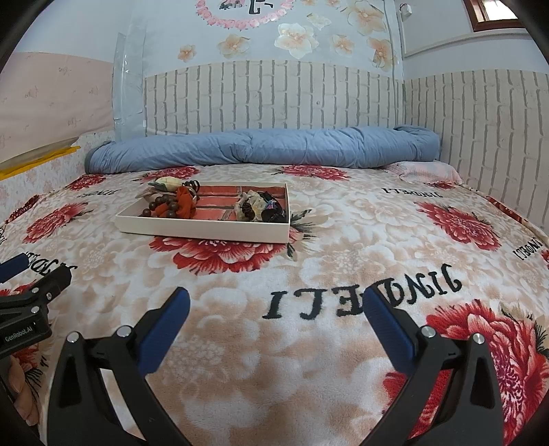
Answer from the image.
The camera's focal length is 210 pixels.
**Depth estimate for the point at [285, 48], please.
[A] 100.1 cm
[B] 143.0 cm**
A

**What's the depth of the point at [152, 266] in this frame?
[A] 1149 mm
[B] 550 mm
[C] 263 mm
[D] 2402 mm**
C

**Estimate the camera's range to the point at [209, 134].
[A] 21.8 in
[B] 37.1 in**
B

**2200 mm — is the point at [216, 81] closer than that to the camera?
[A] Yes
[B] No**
A

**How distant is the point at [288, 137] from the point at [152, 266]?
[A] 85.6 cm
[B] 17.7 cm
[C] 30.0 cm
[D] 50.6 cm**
A

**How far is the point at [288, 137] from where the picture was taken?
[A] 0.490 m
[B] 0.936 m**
B

